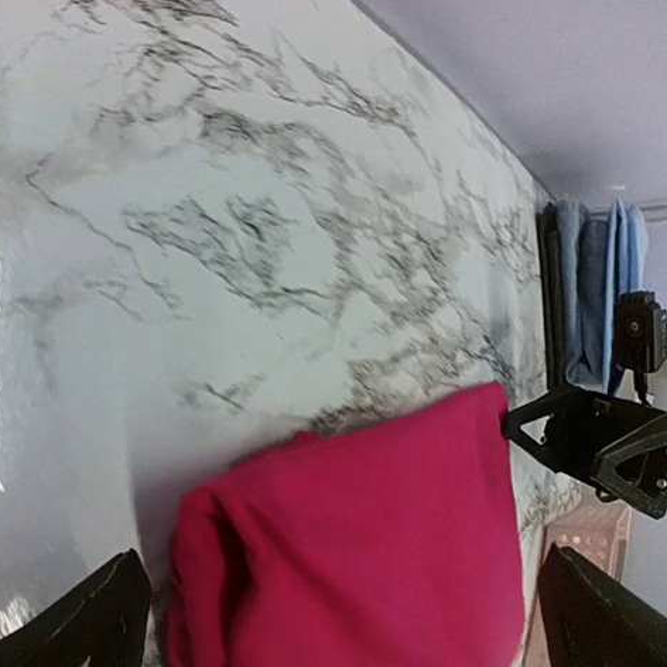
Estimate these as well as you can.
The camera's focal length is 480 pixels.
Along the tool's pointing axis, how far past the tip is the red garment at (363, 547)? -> approx. 67 millimeters
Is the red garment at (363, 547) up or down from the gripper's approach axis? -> down
